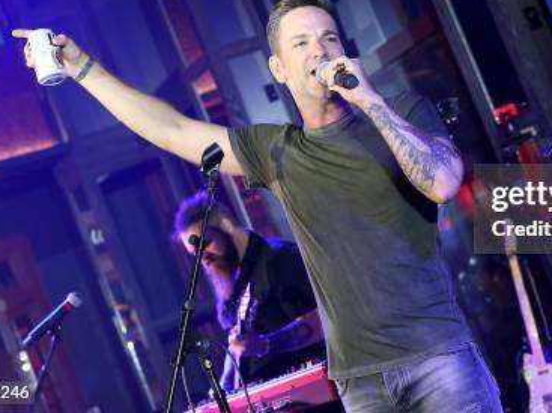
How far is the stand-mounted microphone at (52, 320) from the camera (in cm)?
457.0
